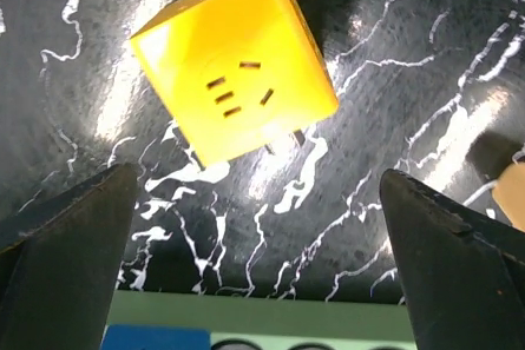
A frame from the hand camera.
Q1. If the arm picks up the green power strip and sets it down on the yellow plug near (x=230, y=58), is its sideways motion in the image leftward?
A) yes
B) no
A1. A)

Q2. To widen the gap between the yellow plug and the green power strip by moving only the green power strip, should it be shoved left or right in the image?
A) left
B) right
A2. B)

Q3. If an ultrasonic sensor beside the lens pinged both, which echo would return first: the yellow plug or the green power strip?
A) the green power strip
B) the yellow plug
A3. B)

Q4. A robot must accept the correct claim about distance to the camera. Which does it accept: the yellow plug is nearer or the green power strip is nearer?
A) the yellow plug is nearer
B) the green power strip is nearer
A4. A)

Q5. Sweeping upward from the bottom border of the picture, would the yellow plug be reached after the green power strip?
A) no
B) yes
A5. B)

